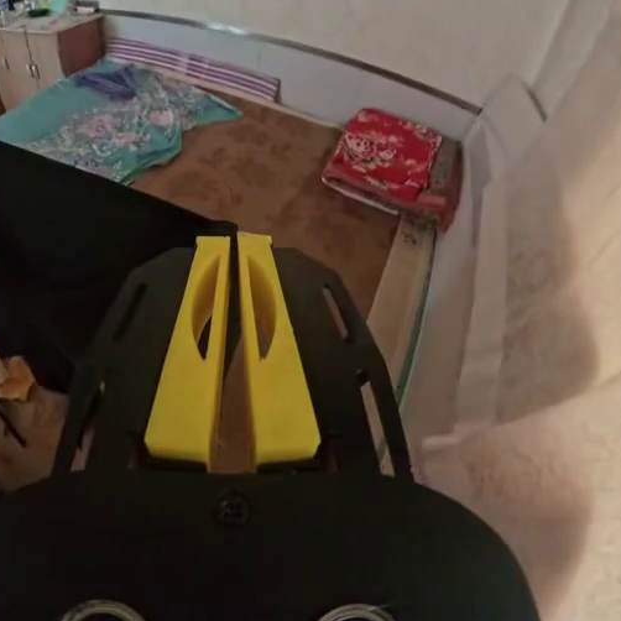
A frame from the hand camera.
- At what distance from the camera does the spot at (x=271, y=56) appear? Give it in meters. Leave out the unit.
= 2.55
- At what distance from the camera does the spot at (x=156, y=71) appear? Give it in meters. Leave out the unit.
= 2.79
- At what distance from the camera does the spot at (x=47, y=74) appear? Give it in meters. Leave out the unit.
= 2.62
- At what distance from the camera does the spot at (x=444, y=110) appear? Give it in meters. Leave out the unit.
= 2.44
